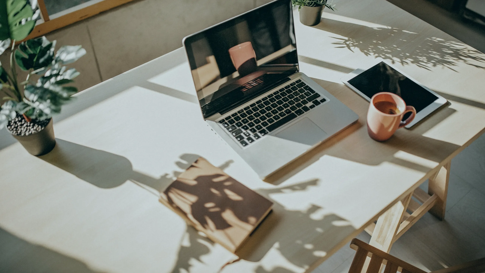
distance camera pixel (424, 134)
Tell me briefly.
Around 36.8 inches.

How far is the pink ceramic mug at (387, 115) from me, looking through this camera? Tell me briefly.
33.7 inches, roughly.

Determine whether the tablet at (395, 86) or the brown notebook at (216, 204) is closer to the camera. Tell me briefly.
The brown notebook, I think.

